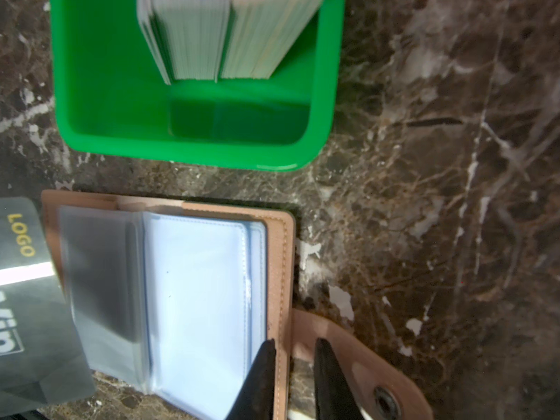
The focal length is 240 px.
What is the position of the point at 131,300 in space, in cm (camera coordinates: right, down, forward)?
(-7.8, 4.5, 12.8)

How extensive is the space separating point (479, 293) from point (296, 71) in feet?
0.338

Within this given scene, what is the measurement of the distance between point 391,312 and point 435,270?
23 millimetres

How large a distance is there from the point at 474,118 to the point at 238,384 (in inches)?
5.37

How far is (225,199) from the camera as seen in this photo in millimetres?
113

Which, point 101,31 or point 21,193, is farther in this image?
point 21,193

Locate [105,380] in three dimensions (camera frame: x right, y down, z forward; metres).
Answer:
(-0.117, 0.107, 0.161)

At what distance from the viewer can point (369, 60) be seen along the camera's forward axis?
0.280 feet

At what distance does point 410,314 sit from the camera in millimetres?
87

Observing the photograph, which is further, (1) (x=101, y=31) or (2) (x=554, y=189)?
(1) (x=101, y=31)

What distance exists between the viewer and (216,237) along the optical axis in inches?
4.16

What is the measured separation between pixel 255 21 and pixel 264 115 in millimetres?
40

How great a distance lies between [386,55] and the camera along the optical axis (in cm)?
8.3

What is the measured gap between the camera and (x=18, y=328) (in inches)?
3.85

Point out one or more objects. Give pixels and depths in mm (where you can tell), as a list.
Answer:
- dark grey card [39,323]: 99 mm
- black VIP card [7,309]
- light blue card [199,291]: 112 mm
- green tray [105,109]: 95 mm

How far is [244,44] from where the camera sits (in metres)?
0.075

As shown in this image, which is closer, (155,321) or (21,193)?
(155,321)

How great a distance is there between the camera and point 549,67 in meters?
0.067
